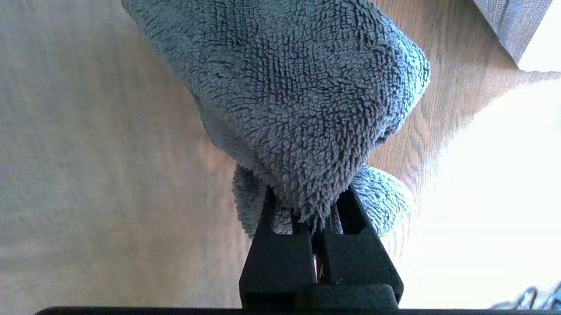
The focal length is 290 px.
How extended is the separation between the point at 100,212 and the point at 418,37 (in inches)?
14.26

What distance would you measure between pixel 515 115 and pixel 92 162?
524mm

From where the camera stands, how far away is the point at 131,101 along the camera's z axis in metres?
0.212

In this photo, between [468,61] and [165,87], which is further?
[468,61]

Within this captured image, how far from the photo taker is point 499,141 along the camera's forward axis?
421 mm

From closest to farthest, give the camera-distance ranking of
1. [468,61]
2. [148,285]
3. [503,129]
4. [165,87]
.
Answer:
[165,87]
[148,285]
[468,61]
[503,129]

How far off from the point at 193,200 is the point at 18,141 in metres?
0.131

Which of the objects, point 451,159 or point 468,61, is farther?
point 451,159

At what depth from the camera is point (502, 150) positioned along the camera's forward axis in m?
0.429

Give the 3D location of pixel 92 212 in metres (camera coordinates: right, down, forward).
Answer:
(-0.151, 0.041, 0.226)

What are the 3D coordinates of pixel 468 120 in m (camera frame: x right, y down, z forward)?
(0.263, -0.057, 0.399)

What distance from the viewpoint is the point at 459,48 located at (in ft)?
1.115

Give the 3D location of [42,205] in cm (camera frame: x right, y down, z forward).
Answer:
(-17.5, 3.2, 20.6)

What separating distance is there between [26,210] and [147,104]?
0.114m

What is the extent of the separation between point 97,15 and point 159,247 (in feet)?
0.638

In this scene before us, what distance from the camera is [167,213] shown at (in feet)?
0.847

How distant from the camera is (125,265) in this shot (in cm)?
25.5

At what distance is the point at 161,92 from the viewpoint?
0.721 ft

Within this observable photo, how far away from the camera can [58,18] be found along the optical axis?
17.2 centimetres

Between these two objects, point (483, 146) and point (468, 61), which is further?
point (483, 146)

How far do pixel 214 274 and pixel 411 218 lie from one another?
33.0 centimetres

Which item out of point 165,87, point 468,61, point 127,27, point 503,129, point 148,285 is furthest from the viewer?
point 503,129

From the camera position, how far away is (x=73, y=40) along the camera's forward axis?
181mm
